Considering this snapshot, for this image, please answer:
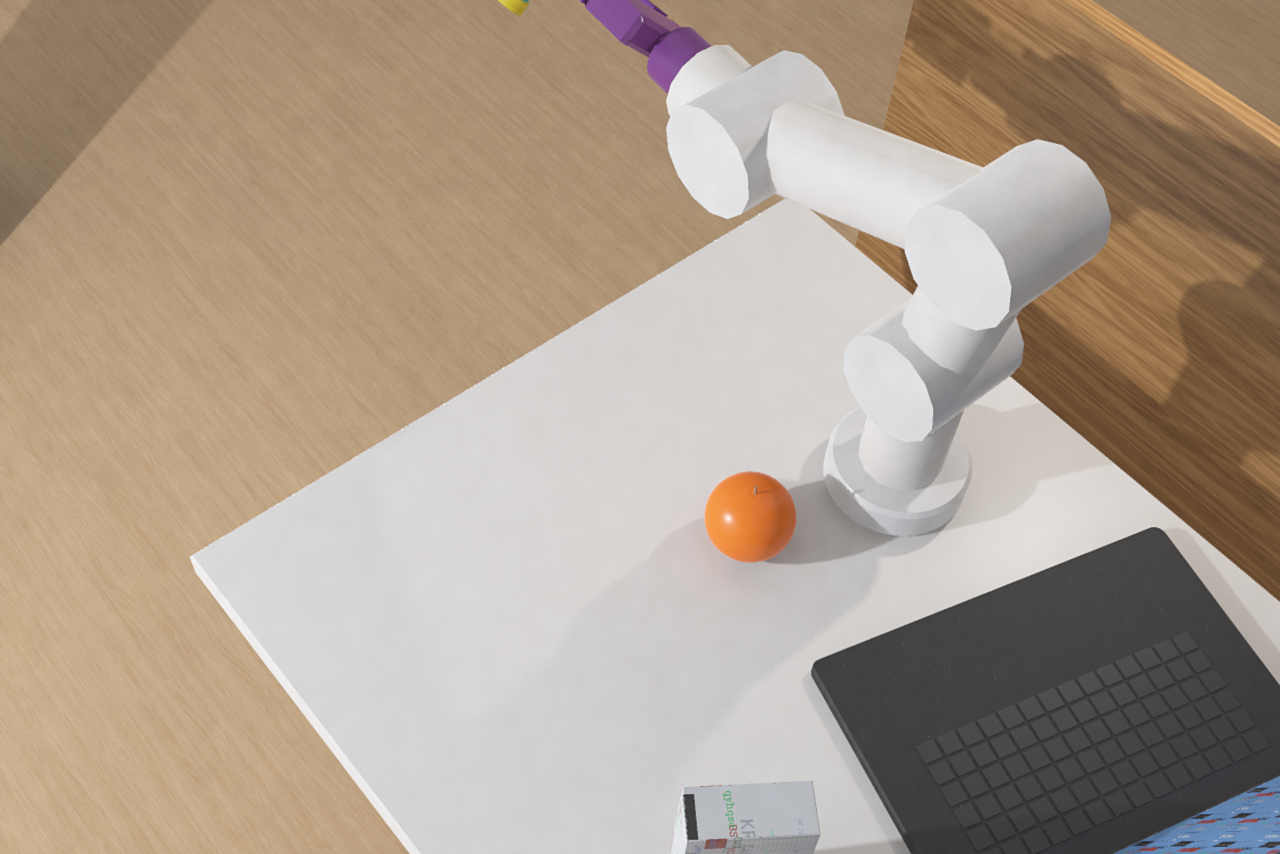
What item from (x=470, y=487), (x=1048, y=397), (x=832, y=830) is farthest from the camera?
(x=1048, y=397)

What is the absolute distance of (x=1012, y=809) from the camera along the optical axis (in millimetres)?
1161

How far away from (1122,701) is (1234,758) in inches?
3.68

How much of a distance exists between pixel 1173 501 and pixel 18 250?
6.565 ft

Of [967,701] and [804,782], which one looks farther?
[967,701]

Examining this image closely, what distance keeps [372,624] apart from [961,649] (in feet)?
1.59

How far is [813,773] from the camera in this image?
118.4 cm

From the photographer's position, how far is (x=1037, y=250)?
1.02 meters

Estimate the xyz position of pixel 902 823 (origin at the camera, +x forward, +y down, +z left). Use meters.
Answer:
(1.150, 0.301, -0.200)

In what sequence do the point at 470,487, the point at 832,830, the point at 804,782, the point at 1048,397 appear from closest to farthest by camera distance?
the point at 804,782, the point at 832,830, the point at 470,487, the point at 1048,397

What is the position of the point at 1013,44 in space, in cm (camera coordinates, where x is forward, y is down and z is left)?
(140.9, -35.6, -34.8)

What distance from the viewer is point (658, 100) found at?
2949 mm

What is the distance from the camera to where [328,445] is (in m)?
2.43

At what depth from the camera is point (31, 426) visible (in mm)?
2428

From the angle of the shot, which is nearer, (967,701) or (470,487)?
(967,701)

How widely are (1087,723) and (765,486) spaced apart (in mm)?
318

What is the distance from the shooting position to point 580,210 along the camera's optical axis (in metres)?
2.77

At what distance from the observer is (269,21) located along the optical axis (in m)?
3.03

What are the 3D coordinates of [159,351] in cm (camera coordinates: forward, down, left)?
(252.9, -12.6, 80.3)

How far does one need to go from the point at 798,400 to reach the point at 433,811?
0.50m

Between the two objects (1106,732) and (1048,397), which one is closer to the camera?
(1106,732)

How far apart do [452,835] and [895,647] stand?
38.6 centimetres

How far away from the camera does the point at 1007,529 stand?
1326 millimetres
